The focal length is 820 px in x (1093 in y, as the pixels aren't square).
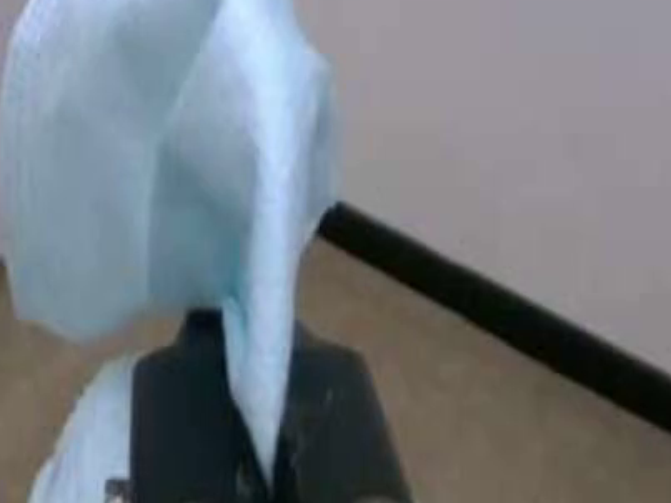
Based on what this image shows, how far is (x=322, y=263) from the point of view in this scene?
3.719ft

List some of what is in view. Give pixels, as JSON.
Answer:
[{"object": "light-blue cloth", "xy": [144, 152]}]

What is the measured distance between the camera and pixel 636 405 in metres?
1.01

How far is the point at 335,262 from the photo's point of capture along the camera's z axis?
1.15m

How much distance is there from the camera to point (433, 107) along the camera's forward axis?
101.9 centimetres

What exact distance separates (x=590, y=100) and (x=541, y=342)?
22.7 centimetres

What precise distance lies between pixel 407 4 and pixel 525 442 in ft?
1.30

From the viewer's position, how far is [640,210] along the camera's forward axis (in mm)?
945

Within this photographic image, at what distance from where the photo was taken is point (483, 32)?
3.157 feet

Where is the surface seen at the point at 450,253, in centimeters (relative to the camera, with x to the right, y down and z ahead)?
(13.7, 0.4, 106.9)

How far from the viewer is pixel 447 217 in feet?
3.46

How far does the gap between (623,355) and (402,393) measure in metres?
0.25

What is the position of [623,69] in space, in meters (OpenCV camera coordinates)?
(0.281, -0.135, 0.909)

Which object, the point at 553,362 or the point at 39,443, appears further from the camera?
the point at 553,362

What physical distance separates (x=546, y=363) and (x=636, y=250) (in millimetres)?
152

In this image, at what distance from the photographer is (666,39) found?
884mm
